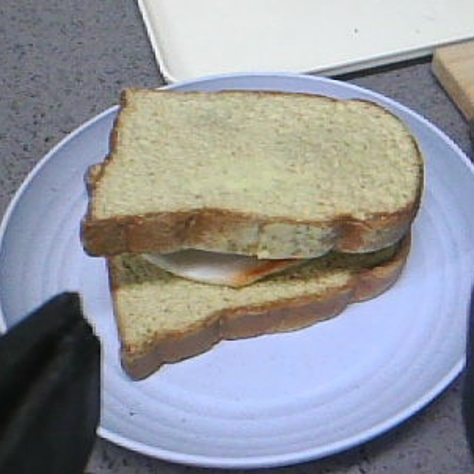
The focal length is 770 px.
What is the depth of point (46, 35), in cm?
50.8
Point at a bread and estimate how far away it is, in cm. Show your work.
Location: (173, 317)
Edges: (116, 319), (396, 279)
Size in the image = sqrt((396 - 116)^2 + (319 - 279)^2) = 283 px
Physical size: about 12.3 cm
Distance = focal length * physical size / size in the image = 770 * 12.3 / 283 = 33.5 cm
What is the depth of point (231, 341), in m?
0.334
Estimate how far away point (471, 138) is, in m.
0.426
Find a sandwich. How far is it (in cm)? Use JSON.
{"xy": [253, 211], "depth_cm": 30.6}
